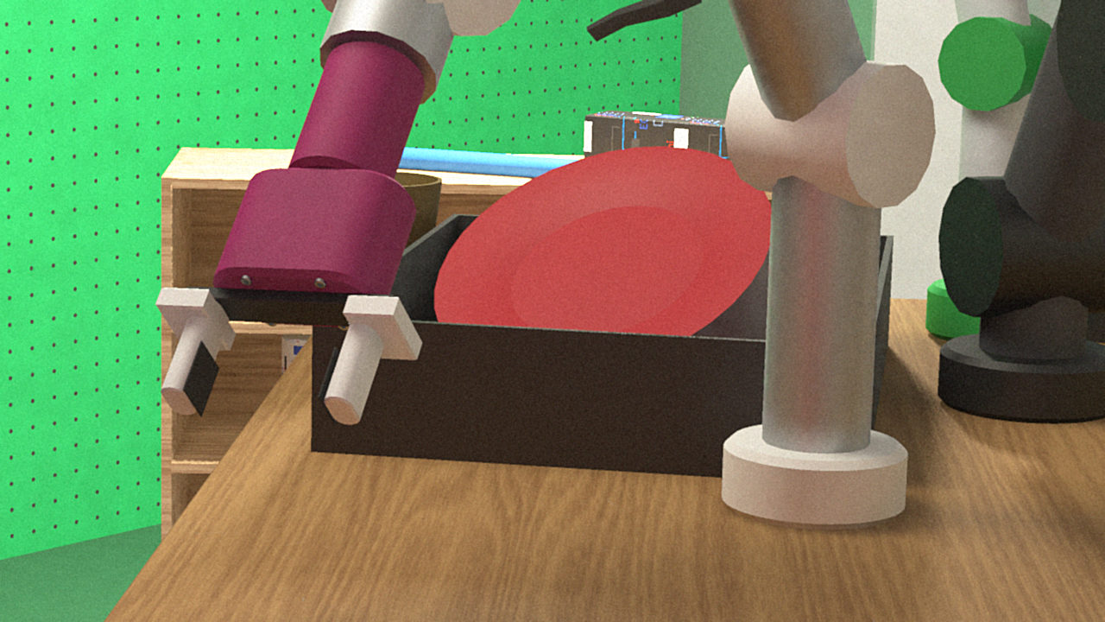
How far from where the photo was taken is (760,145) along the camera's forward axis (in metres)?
1.31

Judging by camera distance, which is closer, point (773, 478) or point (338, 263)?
point (338, 263)

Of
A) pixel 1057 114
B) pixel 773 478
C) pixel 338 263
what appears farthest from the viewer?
pixel 1057 114

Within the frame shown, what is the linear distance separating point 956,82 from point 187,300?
2.658ft

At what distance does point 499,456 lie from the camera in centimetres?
142.9

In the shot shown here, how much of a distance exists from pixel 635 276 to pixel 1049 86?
26.7cm

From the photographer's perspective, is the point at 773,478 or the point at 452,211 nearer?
the point at 773,478

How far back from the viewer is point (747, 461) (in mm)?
1321

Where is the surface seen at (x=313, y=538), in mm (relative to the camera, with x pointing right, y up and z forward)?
(-114, -109, 1271)

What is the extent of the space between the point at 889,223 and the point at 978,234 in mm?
3523

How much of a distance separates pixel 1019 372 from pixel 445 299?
1.130 ft

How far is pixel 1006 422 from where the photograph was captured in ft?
5.13

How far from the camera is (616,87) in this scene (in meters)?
5.60

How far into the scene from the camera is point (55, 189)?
453.7 cm

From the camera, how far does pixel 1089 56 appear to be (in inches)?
50.23

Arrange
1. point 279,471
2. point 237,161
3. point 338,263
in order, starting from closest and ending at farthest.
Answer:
1. point 338,263
2. point 279,471
3. point 237,161

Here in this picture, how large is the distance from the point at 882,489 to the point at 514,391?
0.22 metres

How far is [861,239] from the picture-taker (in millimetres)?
1306

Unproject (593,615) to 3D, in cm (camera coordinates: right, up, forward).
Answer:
(1.8, -13.3, 116.0)

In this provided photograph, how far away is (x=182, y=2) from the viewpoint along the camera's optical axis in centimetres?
468.8

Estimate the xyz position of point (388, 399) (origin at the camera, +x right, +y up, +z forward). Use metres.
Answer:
(-0.088, -0.048, 1.433)
